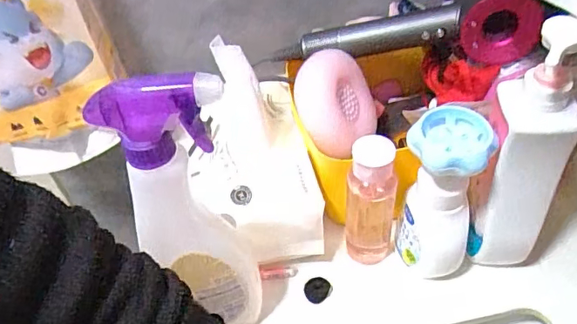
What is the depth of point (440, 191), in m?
0.451
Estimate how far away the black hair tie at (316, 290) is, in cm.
52.5
